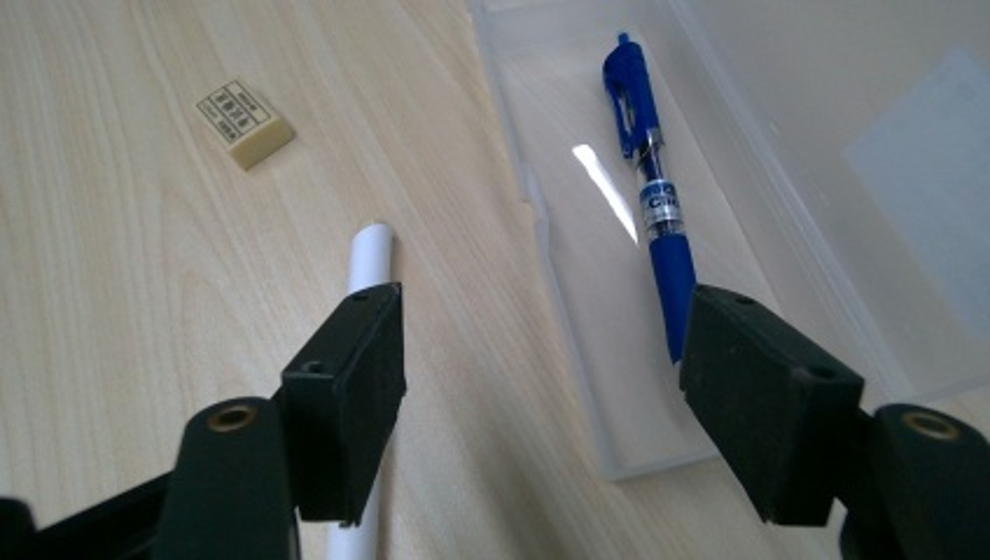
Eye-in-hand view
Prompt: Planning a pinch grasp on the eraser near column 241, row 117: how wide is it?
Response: 2.0 cm.

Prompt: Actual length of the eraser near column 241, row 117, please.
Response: 3.2 cm.

